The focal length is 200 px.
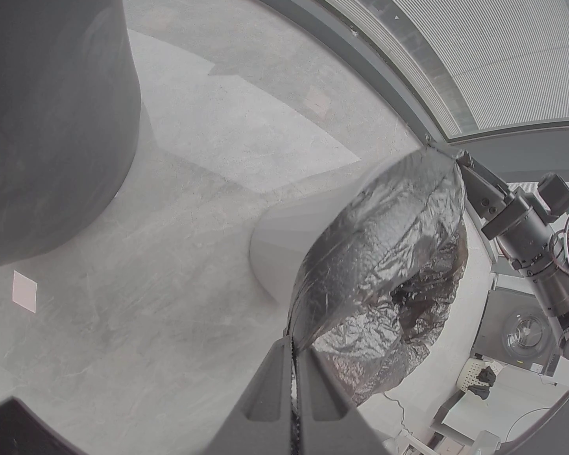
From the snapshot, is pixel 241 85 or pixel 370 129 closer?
pixel 241 85

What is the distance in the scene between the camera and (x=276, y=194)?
1.174ft

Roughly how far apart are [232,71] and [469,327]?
1946mm

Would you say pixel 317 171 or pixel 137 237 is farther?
pixel 317 171

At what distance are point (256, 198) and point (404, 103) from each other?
1.666 feet

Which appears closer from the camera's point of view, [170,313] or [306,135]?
[170,313]

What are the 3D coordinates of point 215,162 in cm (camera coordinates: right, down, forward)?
(-11.0, -10.3, 30.8)

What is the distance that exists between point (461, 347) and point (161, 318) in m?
1.840

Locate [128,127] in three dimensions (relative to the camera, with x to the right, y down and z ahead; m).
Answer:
(-0.171, -0.111, 0.179)

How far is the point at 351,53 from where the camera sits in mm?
392

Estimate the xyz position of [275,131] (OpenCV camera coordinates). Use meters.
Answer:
(-0.017, -0.174, 0.351)

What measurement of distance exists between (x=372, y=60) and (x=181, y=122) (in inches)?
18.71

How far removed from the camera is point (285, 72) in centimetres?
35.2

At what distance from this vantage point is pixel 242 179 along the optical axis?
0.329m

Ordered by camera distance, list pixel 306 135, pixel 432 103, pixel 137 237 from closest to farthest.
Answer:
1. pixel 137 237
2. pixel 306 135
3. pixel 432 103

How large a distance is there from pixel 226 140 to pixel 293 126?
0.439 ft

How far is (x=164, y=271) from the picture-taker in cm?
28.0

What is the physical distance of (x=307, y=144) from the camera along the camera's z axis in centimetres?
38.2

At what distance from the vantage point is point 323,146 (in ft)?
1.307

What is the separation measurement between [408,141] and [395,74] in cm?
20.5

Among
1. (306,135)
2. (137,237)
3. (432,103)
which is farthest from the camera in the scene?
(432,103)

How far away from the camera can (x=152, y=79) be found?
0.250 metres

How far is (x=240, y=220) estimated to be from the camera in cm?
33.1
